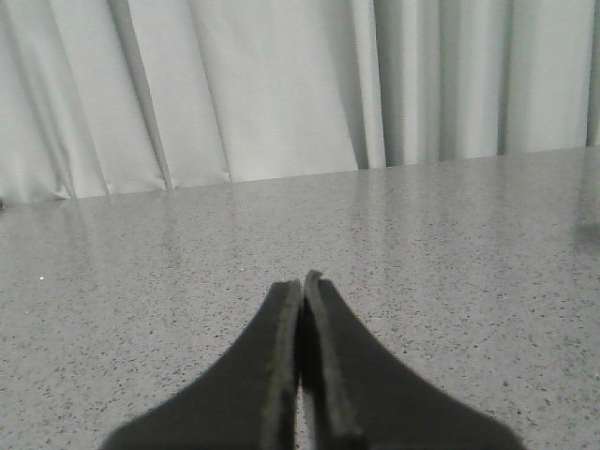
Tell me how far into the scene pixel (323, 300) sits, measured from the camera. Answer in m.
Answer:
0.107
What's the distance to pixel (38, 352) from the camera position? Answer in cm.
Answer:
31.3
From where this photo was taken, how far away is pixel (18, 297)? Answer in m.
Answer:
0.396
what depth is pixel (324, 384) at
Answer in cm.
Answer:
7.7
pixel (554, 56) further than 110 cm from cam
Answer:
no
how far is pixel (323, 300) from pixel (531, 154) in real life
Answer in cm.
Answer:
69.4
